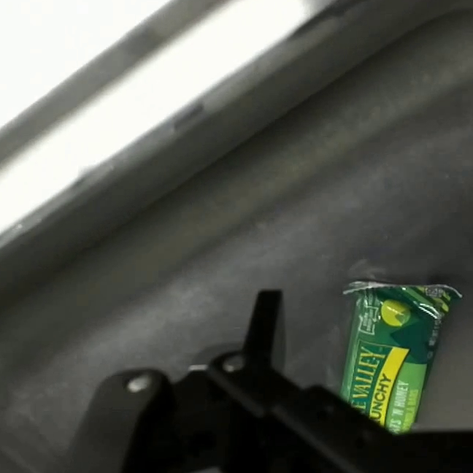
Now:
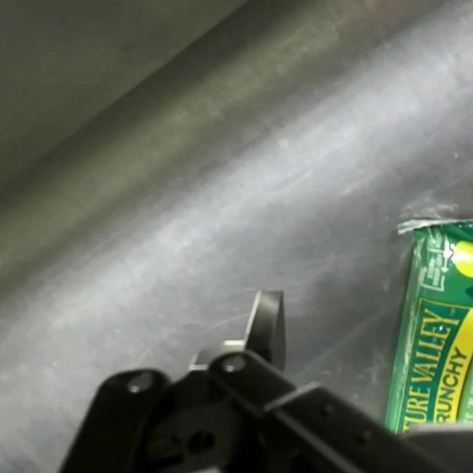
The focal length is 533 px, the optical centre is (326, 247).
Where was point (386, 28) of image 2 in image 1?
[334, 150]
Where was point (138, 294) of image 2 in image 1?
[153, 331]
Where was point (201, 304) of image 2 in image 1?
[200, 339]
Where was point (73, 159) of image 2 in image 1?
[109, 239]
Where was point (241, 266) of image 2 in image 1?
[230, 312]
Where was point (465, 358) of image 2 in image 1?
[389, 381]
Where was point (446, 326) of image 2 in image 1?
[376, 359]
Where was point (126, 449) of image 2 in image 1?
on the gripper
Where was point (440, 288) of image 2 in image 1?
[372, 333]
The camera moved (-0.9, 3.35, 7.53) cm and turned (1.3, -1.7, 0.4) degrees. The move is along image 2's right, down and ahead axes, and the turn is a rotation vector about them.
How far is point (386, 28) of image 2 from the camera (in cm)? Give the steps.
Same point in image 1: (334, 150)
Lens distortion: small
Corrected for the turn = (334, 150) rotated by (-1.3, 1.7, -0.4) degrees = (349, 162)
Parallax in y = 162 - 28 = 134 px
Pixels from centre = 162 - 247 = -85 px
Depth = (focal length * move down - pixels from centre * move ahead) / parallax = (533 * 3.35 - (-85) * 7.53) / 134 = (1785.55 - (-640.05)) / 134 = 2425.6 / 134 = 18.1 cm
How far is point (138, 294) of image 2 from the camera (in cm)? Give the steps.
Same point in image 1: (153, 331)
Lens distortion: small
Corrected for the turn = (153, 331) rotated by (-1.3, 1.7, -0.4) degrees = (170, 344)
Parallax in y = 344 - 294 = 50 px
Pixels from centre = 344 - 247 = 97 px
Depth = (focal length * move down - pixels from centre * move ahead) / parallax = (533 * 3.35 - 97 * 7.53) / 50 = (1785.55 - 730.41) / 50 = 1055.14 / 50 = 21.1 cm
